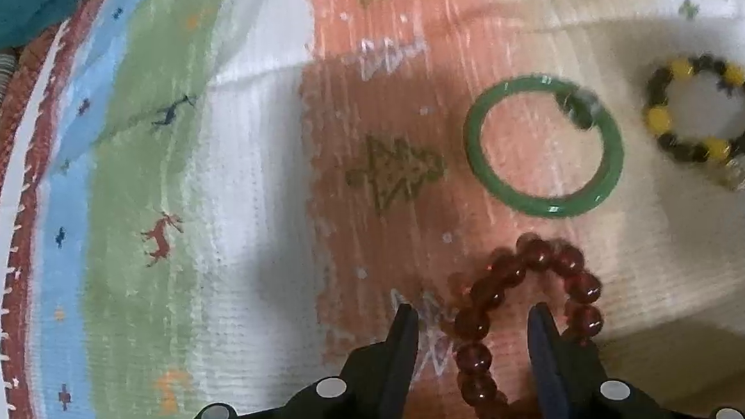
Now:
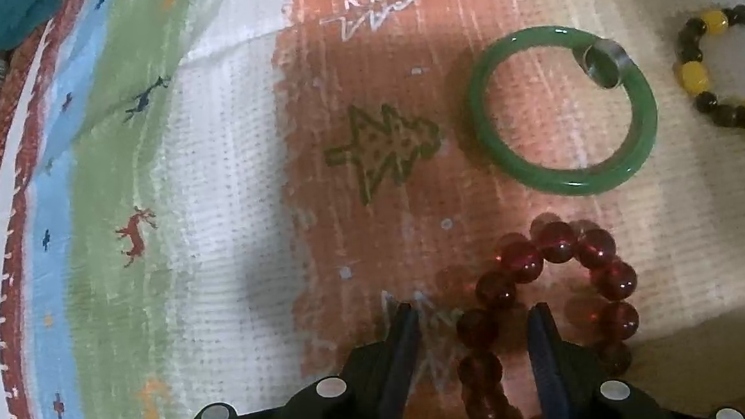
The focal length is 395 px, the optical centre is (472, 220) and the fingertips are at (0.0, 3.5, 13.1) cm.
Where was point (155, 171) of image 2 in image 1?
[185, 181]
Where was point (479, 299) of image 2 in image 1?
[473, 301]
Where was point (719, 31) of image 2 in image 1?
[684, 78]
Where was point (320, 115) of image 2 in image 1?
[342, 142]
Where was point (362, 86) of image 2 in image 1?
[379, 120]
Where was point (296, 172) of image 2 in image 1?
[319, 189]
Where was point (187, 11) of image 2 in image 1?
[211, 34]
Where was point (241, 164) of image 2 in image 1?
[268, 180]
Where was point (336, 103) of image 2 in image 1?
[356, 133]
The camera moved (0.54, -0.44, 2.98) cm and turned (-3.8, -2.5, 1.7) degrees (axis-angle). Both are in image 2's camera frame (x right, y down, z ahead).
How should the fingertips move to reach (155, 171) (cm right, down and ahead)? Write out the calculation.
Same point in image 1: (185, 181)
Lens distortion: too large to triangulate
Depth ≈ 14.4 cm
Right of the camera ≈ -15.3 cm
Down from the camera ≈ -2.4 cm
From the fingertips = (right, down, depth) - fingertips = (-15.3, -2.4, 14.4) - (0.0, 3.5, 13.1) = (-15.3, -5.9, 1.3) cm
Is that point where the fingertips would close? no
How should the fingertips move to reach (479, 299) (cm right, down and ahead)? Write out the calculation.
Same point in image 1: (473, 301)
Lens distortion: small
With the camera's turn undone = (473, 301) rotated by (3.8, 2.5, -1.7) degrees = (492, 274)
Parallax in y = 274 - 299 = -25 px
Pixels from centre = 274 - 220 = 54 px
Depth = (focal length * move down - pixels from centre * move ahead) / parallax = (395 * (-0.44) - 54 * 2.98) / (-25) = (-173.8 - 160.92) / (-25) = -334.72 / (-25) = 13.4 cm
Right of the camera = (x - centre x) * depth / focal length = (479 - 472) * 13.4 / 395 = 0.2 cm
Down from the camera = (y - centre y) * depth / focal length = (299 - 220) * 13.4 / 395 = 2.7 cm
From the fingertips = (right, down, depth) - fingertips = (0.2, 2.7, 13.4) - (0.0, 3.5, 13.1) = (0.2, -0.8, 0.3) cm
Is that point where the fingertips would close? maybe
